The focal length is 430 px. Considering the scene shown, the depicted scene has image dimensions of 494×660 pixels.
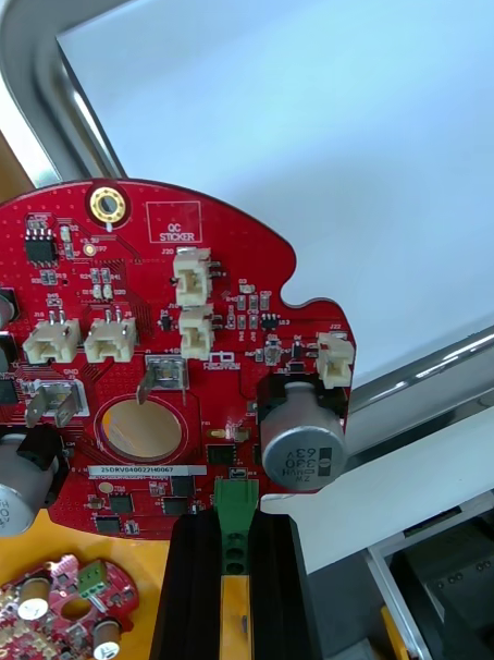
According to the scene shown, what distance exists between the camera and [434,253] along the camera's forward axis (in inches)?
8.83

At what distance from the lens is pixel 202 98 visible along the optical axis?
7.02 inches

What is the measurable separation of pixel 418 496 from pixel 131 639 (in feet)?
0.735

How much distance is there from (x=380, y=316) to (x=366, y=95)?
4.28 inches

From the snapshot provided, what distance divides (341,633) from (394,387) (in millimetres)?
1908

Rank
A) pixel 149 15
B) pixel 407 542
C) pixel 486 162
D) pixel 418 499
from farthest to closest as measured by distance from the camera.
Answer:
pixel 407 542
pixel 418 499
pixel 486 162
pixel 149 15

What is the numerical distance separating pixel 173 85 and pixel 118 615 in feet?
1.036

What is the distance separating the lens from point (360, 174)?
0.663 feet

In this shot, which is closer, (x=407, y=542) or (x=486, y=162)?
(x=486, y=162)

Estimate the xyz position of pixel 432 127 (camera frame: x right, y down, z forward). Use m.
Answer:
(0.087, -0.094, 0.199)

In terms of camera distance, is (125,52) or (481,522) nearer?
(125,52)

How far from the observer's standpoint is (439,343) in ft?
0.816

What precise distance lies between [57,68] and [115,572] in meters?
0.277

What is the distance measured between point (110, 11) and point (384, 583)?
63.1cm

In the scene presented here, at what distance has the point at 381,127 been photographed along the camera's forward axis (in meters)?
0.195

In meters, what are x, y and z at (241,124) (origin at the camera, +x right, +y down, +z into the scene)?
(-0.003, -0.089, 0.185)

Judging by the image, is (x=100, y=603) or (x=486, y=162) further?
(x=100, y=603)

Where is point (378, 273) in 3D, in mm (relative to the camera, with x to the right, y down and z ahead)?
(68, -29, 223)

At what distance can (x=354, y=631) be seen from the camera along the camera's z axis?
1.724 meters

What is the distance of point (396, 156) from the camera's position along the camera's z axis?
0.201 meters

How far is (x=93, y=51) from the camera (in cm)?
16.5

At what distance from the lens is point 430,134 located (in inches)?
7.88

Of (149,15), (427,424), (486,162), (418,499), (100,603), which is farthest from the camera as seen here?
(418,499)
